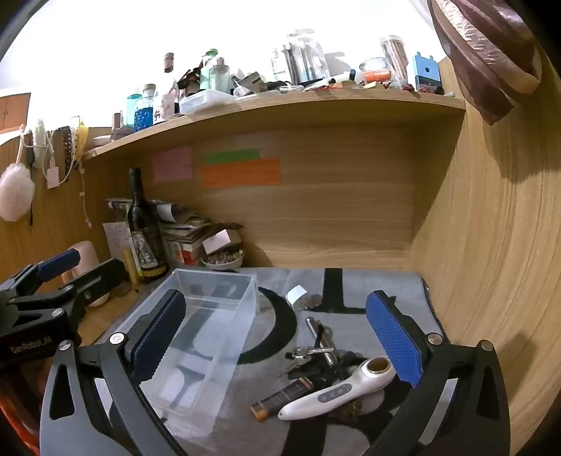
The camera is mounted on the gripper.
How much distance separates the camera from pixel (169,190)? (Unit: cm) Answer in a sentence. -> From the viewpoint of this photo, pixel (169,190) is 56.7 centimeters away.
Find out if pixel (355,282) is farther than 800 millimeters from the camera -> no
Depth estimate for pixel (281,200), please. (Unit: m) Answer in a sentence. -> The range from the camera to pixel (281,200) is 0.504 meters.
